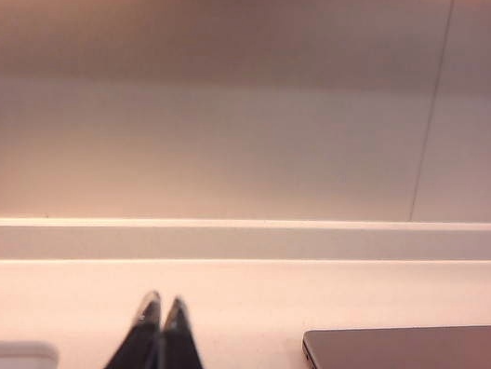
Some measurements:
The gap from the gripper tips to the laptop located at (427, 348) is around 0.395 meters.
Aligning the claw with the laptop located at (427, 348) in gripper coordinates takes 0.213 meters to the right and 0.273 meters down.
